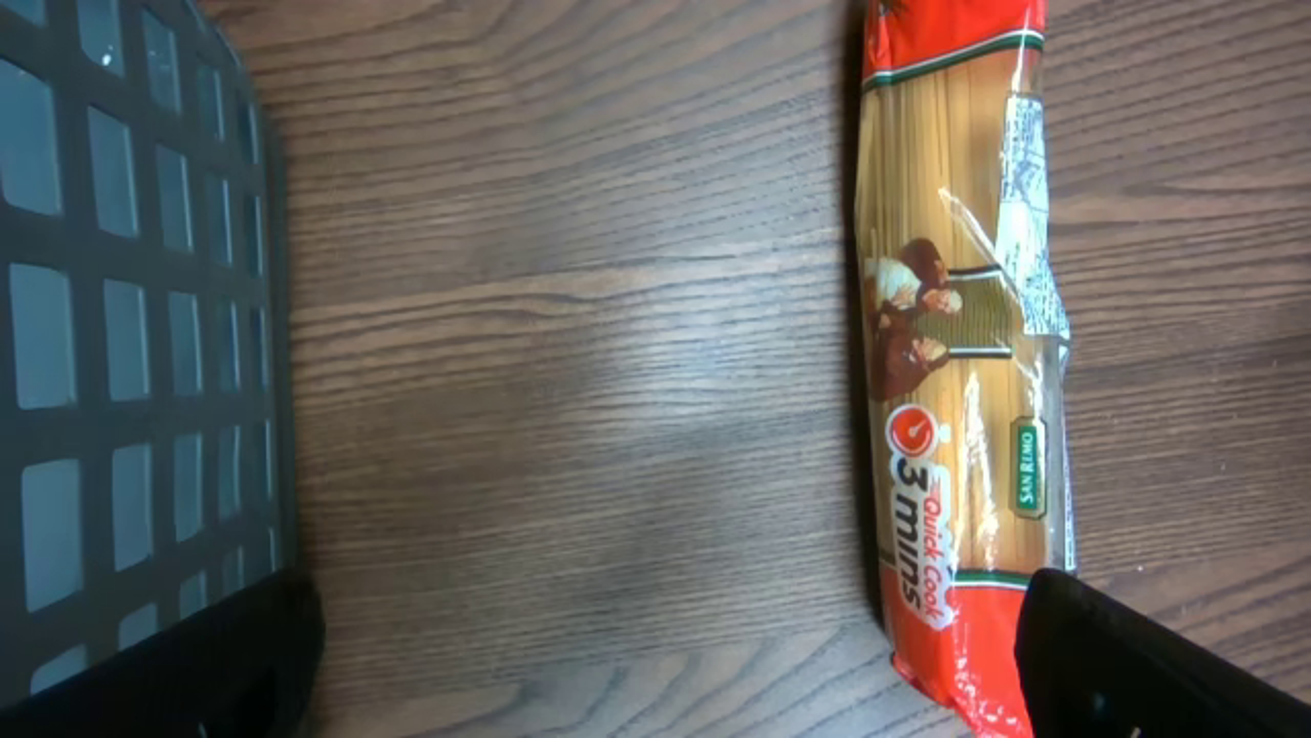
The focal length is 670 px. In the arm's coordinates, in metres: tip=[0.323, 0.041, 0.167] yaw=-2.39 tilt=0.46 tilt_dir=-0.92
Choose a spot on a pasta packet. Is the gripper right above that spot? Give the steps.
Pasta packet: at (967, 326)
Going straight down, the gripper lands at: (635, 457)
Offset right in the image ≈ 0.111 m
Offset up in the image ≈ 0.050 m
Image right, in the arm's axes = (cos(yaw), sin(yaw)) = (cos(-2.39), sin(-2.39)) = (-0.731, -0.683)
Image up, in the arm's axes = (-sin(yaw), cos(yaw)) = (0.683, -0.731)
Move = offset right · image right + offset up · image up = 0.111 · (-0.731, -0.683) + 0.050 · (0.683, -0.731) = (-0.047, -0.112) m
Target = tip + move = (0.323, 0.041) + (-0.047, -0.112) = (0.276, -0.071) m
Length of the move = √((-0.047)² + (-0.112)²) = 0.121 m
Lined up (within 0.02 m)? 0.121 ≥ 0.02, so no
